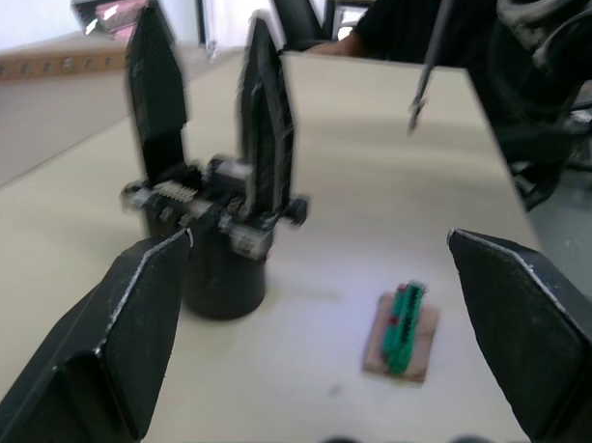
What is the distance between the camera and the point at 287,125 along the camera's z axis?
0.145 meters

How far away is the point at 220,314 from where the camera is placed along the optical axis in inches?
7.37

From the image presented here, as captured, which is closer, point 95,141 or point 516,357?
point 516,357

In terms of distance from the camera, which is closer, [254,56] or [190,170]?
[254,56]

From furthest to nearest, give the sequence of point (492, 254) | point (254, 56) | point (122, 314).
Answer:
point (254, 56)
point (492, 254)
point (122, 314)

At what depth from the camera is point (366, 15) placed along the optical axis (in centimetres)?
91.6

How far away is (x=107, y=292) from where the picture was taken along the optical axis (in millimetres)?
65

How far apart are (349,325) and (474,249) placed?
113 mm

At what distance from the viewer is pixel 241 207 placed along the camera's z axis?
0.159 meters

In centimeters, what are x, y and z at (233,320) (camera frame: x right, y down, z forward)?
(-3.2, 5.0, 19.2)

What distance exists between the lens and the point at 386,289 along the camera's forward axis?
21.4cm

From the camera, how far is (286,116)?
144mm

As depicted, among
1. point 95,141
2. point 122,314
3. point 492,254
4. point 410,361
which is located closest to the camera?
point 122,314

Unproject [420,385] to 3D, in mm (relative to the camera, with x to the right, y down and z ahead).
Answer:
(54, 72, 166)

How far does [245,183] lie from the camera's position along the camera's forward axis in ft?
0.535

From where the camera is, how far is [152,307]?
73mm

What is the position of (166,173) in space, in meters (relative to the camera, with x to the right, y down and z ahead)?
(-0.061, -0.023, 0.176)

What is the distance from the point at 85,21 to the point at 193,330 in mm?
878

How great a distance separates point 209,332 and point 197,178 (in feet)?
0.249

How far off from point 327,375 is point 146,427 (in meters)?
0.113

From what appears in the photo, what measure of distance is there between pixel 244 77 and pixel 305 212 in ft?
0.210

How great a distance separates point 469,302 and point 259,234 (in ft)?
0.273

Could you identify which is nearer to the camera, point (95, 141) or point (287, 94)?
point (287, 94)
